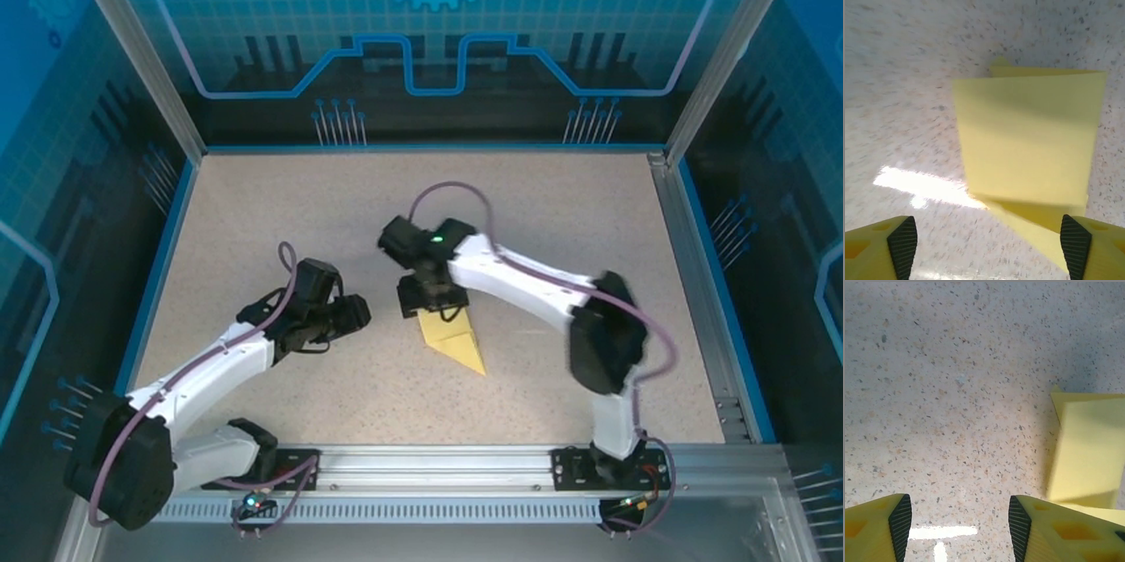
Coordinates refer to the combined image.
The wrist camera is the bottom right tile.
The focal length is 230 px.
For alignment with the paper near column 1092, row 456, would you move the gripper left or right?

That's right.

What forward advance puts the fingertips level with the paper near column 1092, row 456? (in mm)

Something like 112 millimeters.

